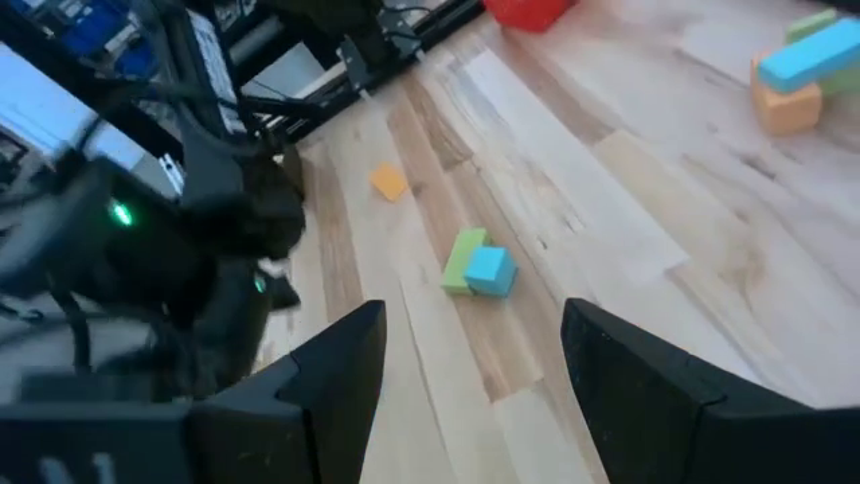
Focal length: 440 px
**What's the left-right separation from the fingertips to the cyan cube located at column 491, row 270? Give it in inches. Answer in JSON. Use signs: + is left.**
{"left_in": -1.3}

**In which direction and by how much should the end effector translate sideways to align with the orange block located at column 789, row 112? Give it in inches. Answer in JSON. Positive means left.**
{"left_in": -9.6}

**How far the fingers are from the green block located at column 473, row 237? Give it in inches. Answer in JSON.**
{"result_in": 11.5}

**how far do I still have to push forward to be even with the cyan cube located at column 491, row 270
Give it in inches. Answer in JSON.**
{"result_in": 8.9}

